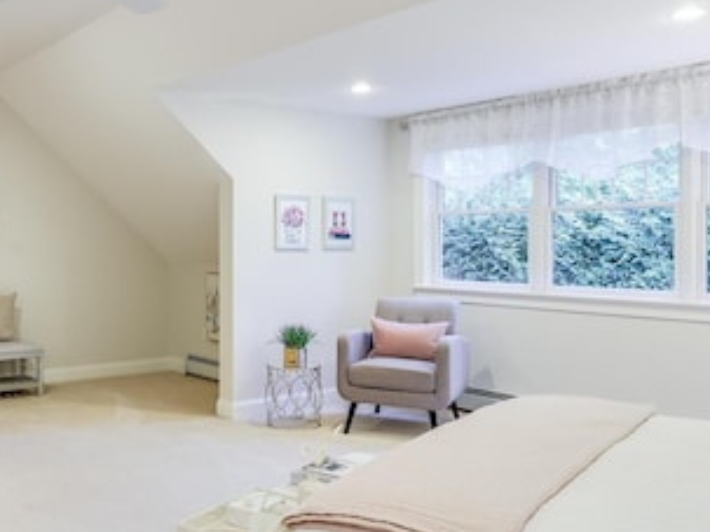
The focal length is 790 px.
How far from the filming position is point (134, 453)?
444cm

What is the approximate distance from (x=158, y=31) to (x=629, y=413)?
3095 millimetres

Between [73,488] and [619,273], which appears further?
[619,273]

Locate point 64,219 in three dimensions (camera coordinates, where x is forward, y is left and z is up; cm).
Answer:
(657, 255, 41)

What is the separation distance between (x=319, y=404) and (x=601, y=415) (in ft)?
10.3

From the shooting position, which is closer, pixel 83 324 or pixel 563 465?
pixel 563 465

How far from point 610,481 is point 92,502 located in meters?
2.49

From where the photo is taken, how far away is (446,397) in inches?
195

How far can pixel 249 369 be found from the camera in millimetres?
5465

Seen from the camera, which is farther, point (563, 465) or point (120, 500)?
point (120, 500)

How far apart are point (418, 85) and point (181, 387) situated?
124 inches

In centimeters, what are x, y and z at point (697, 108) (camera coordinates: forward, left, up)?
(471, -180, 86)

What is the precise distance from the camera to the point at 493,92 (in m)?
5.29

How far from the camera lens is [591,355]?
17.1ft

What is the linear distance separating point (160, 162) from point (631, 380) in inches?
134

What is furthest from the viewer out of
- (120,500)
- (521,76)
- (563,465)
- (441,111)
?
(441,111)

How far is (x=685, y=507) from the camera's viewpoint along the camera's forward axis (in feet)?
6.00

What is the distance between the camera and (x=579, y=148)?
5198mm

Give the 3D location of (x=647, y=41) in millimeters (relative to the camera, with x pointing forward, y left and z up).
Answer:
(4134, -1369, 1089)

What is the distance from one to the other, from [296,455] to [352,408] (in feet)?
2.55

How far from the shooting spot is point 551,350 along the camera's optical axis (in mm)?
5399

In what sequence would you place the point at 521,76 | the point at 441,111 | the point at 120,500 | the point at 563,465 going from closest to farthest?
the point at 563,465 < the point at 120,500 < the point at 521,76 < the point at 441,111

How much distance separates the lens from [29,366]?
6.24 meters
